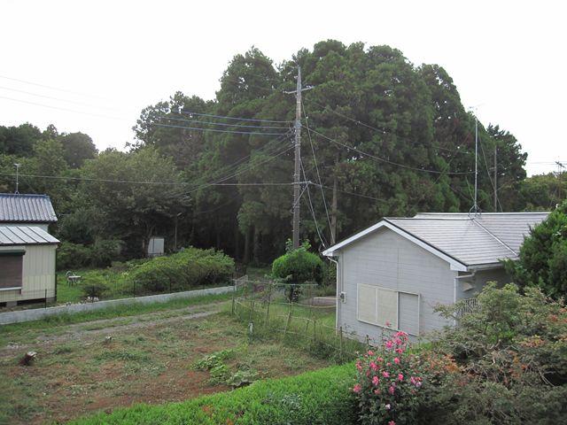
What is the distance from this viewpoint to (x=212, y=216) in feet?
102

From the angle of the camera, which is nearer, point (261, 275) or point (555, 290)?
point (555, 290)

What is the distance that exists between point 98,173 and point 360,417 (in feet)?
85.5

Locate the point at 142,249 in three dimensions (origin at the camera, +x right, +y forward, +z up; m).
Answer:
(-9.88, 29.17, -2.57)

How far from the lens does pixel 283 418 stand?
487 centimetres

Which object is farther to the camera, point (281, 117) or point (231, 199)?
point (231, 199)

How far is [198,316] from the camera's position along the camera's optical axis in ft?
48.9

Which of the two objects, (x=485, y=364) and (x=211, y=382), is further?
(x=211, y=382)

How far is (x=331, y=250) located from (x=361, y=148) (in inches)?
432

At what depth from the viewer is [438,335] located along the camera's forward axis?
6.27 metres

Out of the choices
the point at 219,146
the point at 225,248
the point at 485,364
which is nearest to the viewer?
the point at 485,364

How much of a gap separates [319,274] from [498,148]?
77.6ft

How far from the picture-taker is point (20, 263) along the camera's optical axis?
1512 centimetres

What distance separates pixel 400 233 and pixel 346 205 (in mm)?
11924

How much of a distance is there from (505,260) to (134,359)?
931cm

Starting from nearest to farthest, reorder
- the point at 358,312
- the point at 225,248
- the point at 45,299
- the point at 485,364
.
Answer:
the point at 485,364 < the point at 358,312 < the point at 45,299 < the point at 225,248

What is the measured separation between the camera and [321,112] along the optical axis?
2219cm

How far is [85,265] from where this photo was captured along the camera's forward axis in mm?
26984

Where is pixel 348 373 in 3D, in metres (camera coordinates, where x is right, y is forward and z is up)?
(0.94, 6.02, -2.32)

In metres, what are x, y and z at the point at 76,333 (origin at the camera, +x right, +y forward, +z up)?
(-6.21, 12.52, -3.63)

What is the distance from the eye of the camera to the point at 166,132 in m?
38.8

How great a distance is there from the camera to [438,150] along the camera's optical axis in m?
27.4

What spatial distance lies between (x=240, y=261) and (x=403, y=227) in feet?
73.6
